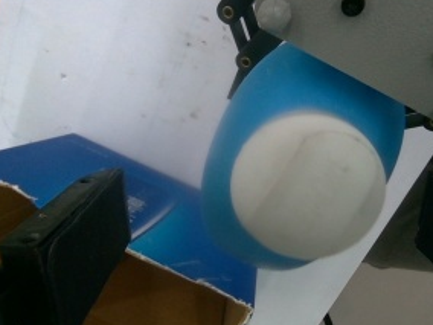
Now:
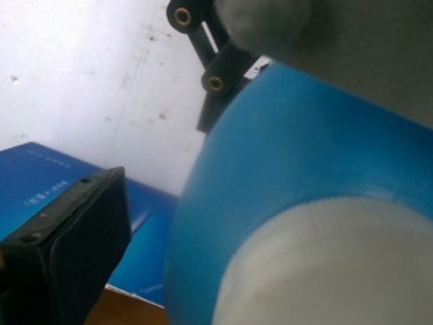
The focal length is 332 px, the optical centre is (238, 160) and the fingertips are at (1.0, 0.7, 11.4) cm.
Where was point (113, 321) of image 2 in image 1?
[133, 301]
